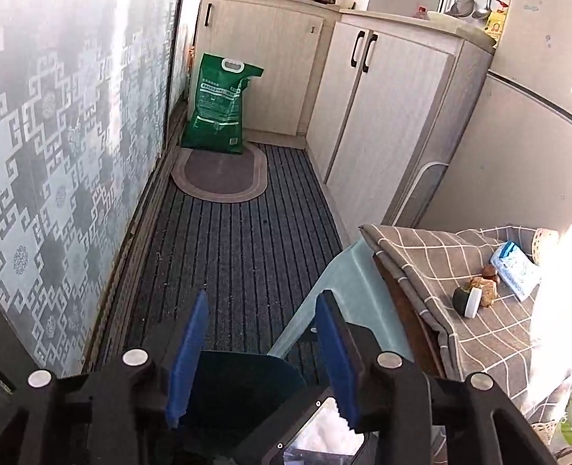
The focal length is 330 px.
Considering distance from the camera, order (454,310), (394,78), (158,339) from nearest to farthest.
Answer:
(158,339) < (454,310) < (394,78)

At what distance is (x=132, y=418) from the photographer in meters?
0.056

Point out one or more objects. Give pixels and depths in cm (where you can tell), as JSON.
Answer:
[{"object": "white cap", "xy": [474, 303], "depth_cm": 28.5}, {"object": "green sack", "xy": [221, 105], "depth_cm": 127.5}, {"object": "patterned glass sliding door", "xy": [51, 76]}, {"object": "bin", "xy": [246, 388], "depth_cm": 42.6}, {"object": "striped dark floor mat", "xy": [236, 245], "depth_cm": 95.1}, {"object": "blue tissue pack", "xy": [515, 269], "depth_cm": 34.1}]

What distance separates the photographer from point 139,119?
644 millimetres

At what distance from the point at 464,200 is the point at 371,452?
55.0 centimetres

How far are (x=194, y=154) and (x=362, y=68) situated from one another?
2.497 feet

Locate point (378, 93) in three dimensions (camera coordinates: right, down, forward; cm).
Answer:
(27.1, -39.2, 83.9)

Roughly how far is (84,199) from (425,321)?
451 mm

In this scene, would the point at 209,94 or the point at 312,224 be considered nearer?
the point at 312,224

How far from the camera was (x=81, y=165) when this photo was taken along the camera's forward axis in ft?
1.216

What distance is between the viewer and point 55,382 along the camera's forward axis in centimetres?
6.2

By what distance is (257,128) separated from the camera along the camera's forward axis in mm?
1493

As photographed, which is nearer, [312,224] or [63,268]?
[63,268]

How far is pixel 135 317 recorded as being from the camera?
2.212ft

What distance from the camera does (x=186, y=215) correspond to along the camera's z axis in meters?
0.997

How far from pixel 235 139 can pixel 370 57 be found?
2.292 ft

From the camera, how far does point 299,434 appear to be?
0.179m

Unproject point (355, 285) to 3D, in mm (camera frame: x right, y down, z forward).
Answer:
(77, 58, 346)
